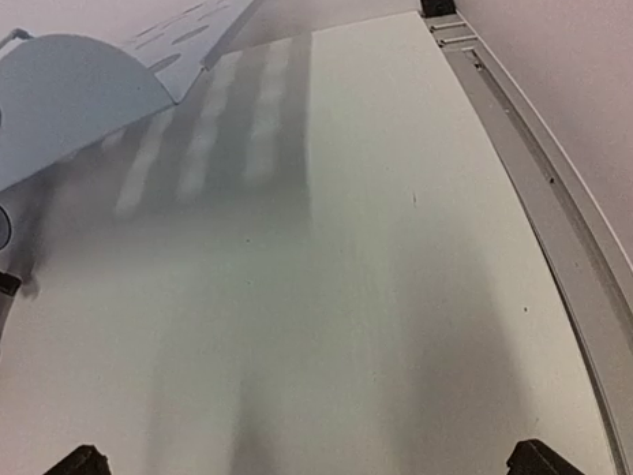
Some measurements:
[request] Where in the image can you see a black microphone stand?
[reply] I can't see the black microphone stand here.
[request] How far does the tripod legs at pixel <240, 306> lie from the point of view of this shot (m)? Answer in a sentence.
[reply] I can't find the tripod legs in this picture.
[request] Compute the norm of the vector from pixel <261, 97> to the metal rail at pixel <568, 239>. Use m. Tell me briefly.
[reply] About 0.23 meters.
